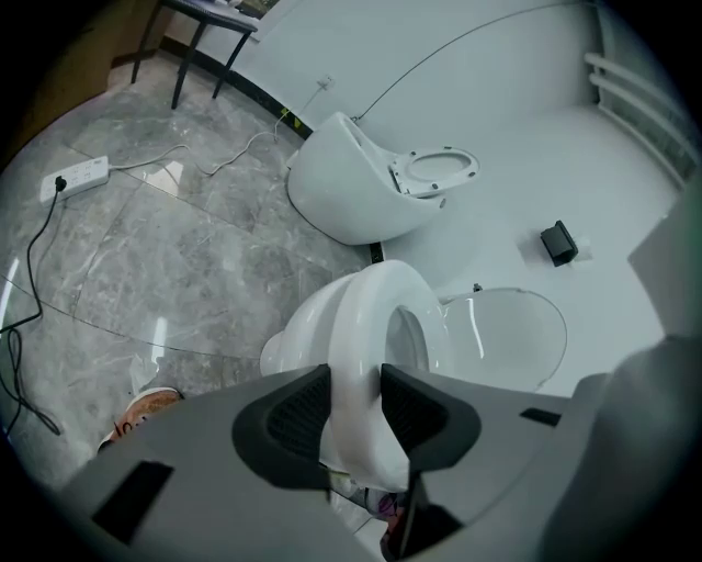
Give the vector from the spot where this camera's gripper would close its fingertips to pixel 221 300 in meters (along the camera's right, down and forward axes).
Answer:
(-0.384, -0.002, 0.285)

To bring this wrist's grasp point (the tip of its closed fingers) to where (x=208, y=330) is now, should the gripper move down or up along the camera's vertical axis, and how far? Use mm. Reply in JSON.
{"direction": "down", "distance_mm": 78}

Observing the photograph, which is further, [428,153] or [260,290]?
[428,153]

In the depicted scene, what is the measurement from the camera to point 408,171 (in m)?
0.721

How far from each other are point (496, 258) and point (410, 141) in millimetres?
1085

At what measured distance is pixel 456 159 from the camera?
64.2cm

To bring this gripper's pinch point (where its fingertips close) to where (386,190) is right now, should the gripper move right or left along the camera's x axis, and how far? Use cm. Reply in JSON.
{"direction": "right", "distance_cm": 11.7}

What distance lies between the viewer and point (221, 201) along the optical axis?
17.61 inches

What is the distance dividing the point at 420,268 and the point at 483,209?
1.737 feet

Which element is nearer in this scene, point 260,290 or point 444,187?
point 260,290

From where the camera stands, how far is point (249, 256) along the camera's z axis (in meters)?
0.495

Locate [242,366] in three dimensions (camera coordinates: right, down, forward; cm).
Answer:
(-31.6, 24.0, 39.1)

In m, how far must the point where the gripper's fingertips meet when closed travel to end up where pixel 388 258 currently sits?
1.058

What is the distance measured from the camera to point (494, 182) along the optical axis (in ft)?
2.507

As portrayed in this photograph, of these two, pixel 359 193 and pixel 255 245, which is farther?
pixel 359 193

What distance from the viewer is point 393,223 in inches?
29.22

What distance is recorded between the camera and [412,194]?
0.635 metres

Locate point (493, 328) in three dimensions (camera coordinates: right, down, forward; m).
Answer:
(0.420, 0.142, 0.404)

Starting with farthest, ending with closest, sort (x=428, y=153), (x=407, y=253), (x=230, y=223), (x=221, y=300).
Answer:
(x=407, y=253) → (x=428, y=153) → (x=230, y=223) → (x=221, y=300)

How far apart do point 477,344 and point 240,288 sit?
2.408 feet

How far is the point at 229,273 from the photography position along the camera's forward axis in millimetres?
432

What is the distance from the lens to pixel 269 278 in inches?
20.98

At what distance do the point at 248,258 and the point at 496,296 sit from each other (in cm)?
81.1

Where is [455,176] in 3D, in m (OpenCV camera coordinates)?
(0.441, -0.460, 0.580)

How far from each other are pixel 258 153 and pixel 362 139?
0.516 metres

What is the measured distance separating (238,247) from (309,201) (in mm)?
359

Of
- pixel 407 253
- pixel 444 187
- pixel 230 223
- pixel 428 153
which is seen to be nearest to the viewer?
pixel 230 223
